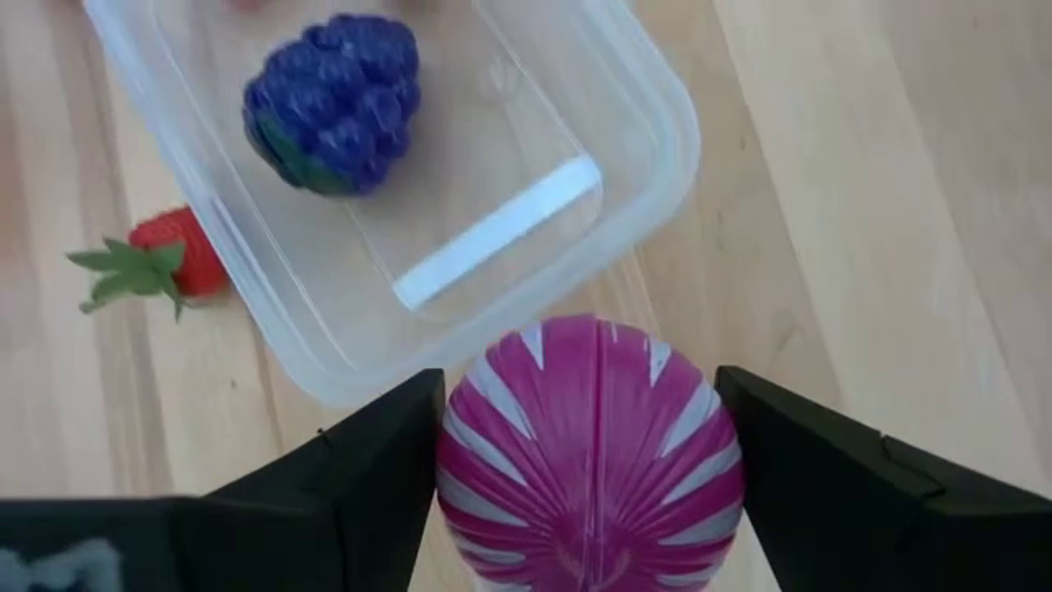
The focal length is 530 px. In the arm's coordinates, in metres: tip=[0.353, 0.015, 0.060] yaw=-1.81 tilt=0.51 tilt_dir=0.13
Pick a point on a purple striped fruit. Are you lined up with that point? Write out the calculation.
Purple striped fruit: at (592, 430)
Spot straight below the gripper: (580, 389)
Gap right in the image ≈ 0.004 m
Gap up in the image ≈ -0.004 m
Image right, in the arm's axes = (cos(yaw), sin(yaw)) = (cos(-1.81), sin(-1.81)) = (-0.237, -0.972)
Image up, in the arm's axes = (-sin(yaw), cos(yaw)) = (0.972, -0.237)
Move = gap right × image right + gap up × image up = 0.004 × (-0.237, -0.972) + (-0.004) × (0.972, -0.237) = (-0.005, -0.003) m
Goal = tip + move = (0.353, 0.015) + (-0.005, -0.003) = (0.348, 0.012) m
Distance to move = √((-0.005)² + (-0.003)²) = 0.006 m
Lined up (within 0.02 m)? 0.006 < 0.02, so yes
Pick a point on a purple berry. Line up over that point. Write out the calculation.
Purple berry: at (337, 102)
Spot straight below the gripper: (580, 389)
Gap right in the image ≈ -0.071 m
Gap up in the image ≈ 0.079 m
Image right, in the arm's axes = (cos(yaw), sin(yaw)) = (cos(-1.81), sin(-1.81)) = (-0.237, -0.972)
Image up, in the arm's axes = (-sin(yaw), cos(yaw)) = (0.972, -0.237)
Move = gap right × image right + gap up × image up = -0.071 × (-0.237, -0.972) + 0.079 × (0.972, -0.237) = (0.094, 0.050) m
Goal = tip + move = (0.353, 0.015) + (0.094, 0.050) = (0.447, 0.065) m
Distance to move = √(0.094² + 0.050²) = 0.106 m
Lined up before the move (within 0.02 m)? 0.106 ≥ 0.02, so no
